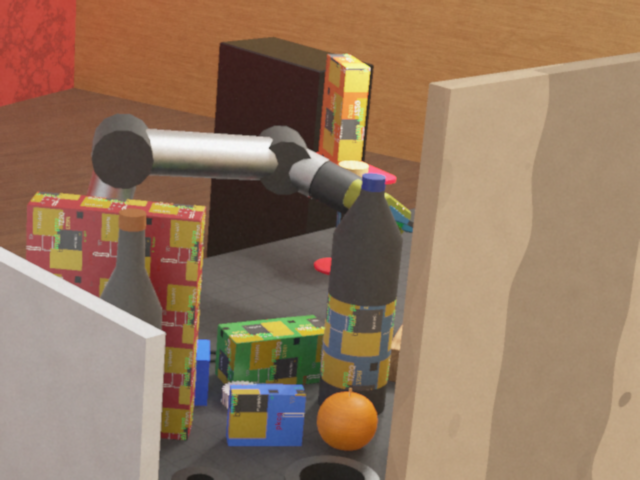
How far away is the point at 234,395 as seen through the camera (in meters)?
1.650

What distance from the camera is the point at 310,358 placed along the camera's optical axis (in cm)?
184.6

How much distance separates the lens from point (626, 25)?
501.4cm

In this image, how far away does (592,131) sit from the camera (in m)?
1.107

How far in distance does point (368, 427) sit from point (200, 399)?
9.33 inches

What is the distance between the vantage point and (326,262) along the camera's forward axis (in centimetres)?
229.7

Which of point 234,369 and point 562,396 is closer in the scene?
point 562,396

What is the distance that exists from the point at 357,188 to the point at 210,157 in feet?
0.691

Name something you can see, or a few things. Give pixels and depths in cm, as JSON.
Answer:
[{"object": "bottle", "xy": [362, 298], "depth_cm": 171.7}]

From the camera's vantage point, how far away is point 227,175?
198.4 centimetres

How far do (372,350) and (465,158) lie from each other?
30.47 inches

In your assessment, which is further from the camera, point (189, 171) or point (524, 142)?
point (189, 171)

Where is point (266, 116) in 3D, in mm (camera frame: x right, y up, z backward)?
(-153, 354, -3971)

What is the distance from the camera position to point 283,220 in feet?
13.113

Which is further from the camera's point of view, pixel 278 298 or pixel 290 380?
pixel 278 298

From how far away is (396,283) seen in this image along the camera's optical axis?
173.9cm

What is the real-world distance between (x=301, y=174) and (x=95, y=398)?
869mm

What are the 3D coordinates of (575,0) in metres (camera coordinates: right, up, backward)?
(0.936, 0.877, -5.078)
